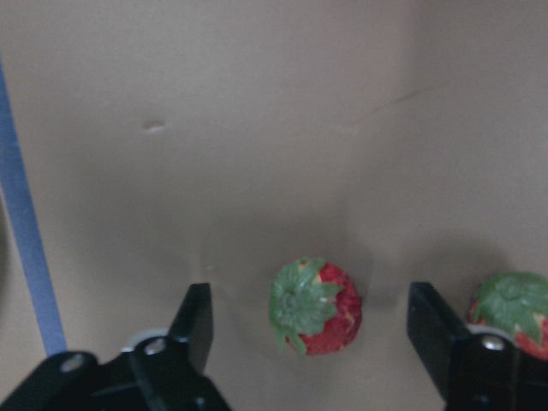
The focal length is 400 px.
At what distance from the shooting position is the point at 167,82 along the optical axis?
12.3 centimetres

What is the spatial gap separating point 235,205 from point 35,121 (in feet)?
0.229

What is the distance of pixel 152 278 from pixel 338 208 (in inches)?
2.96

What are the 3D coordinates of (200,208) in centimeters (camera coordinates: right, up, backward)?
(-2.8, -0.2, -14.0)

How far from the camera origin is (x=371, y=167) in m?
0.133

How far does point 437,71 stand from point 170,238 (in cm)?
10.4

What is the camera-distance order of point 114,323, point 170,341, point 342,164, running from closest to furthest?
1. point 170,341
2. point 342,164
3. point 114,323

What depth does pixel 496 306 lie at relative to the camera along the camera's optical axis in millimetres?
131

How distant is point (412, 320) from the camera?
14.8 cm

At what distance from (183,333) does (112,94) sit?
7.6cm

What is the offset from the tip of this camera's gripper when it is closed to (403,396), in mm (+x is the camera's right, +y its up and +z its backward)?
(42, -45, -15)

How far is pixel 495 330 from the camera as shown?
0.418 feet

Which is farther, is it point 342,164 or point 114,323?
point 114,323

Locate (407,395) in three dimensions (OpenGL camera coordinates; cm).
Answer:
(5.5, -8.3, -17.4)

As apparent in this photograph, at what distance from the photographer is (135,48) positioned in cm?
12.0

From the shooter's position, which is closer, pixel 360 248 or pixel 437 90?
pixel 437 90

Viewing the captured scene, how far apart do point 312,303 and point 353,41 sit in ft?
0.264

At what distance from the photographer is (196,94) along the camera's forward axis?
0.125 m

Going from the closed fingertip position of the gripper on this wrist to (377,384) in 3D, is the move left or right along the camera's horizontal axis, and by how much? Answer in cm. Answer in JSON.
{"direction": "right", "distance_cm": 3.0}

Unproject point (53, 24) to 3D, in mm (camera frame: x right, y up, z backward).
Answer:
(-67, 53, -117)

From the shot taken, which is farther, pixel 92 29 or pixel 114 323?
pixel 114 323

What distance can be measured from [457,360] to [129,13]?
0.135 metres

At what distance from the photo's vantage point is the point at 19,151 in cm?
13.3

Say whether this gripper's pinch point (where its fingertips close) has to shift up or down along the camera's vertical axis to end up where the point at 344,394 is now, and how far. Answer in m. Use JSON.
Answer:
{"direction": "down", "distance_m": 0.045}

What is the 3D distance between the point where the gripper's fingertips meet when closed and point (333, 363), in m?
0.031

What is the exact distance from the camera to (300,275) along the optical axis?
0.134 metres

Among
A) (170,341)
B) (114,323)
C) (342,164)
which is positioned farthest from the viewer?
(114,323)
